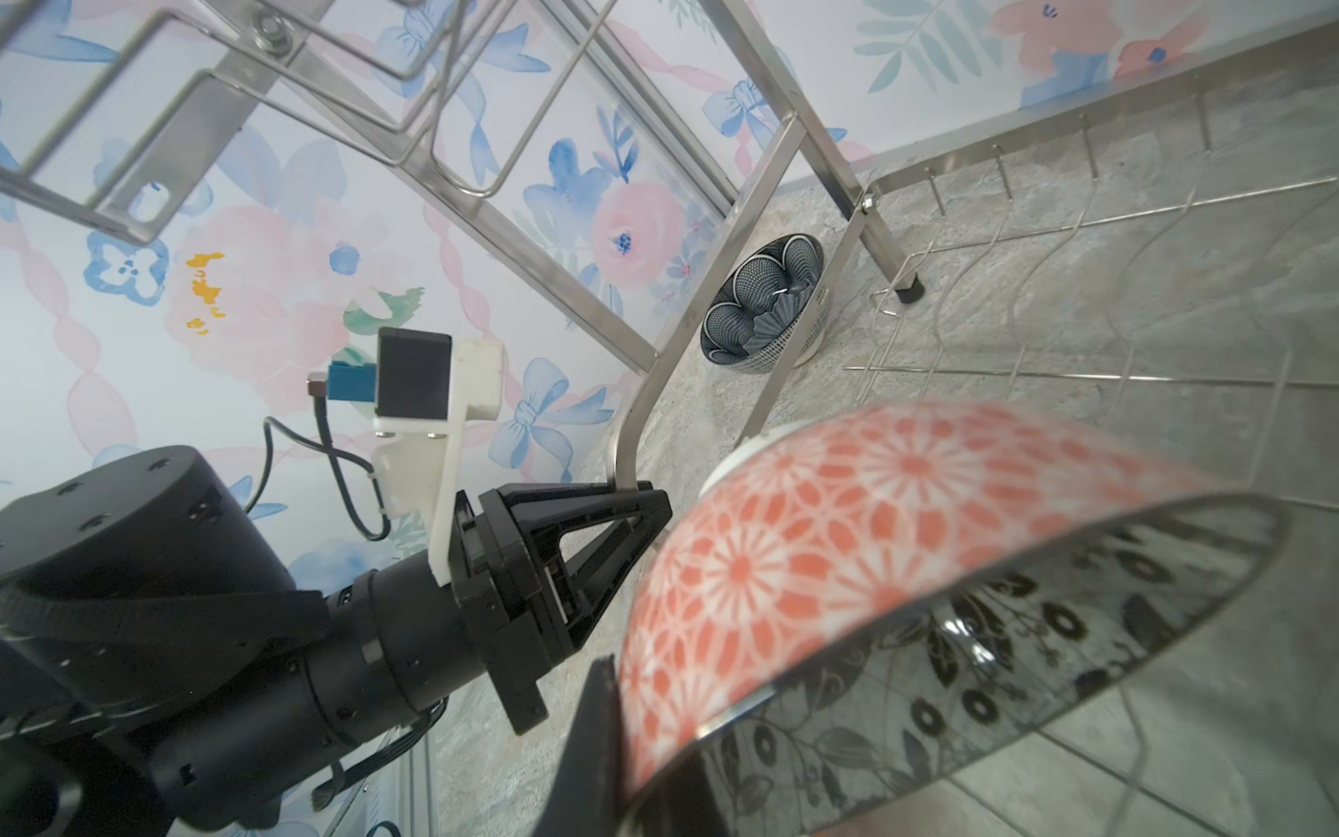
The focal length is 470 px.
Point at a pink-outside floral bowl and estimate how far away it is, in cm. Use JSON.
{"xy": [941, 565], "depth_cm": 4.8}
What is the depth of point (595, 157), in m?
0.60
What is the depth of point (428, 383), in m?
0.17
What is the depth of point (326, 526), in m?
0.54
